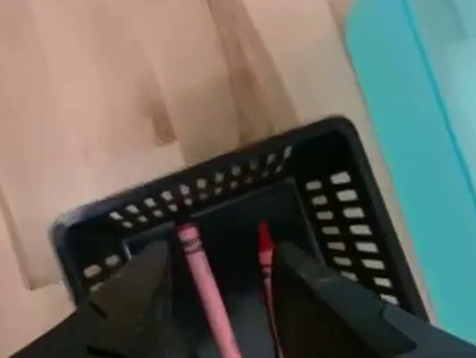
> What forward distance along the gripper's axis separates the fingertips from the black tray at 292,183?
0.103 m or so.
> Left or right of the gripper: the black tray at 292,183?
Right!
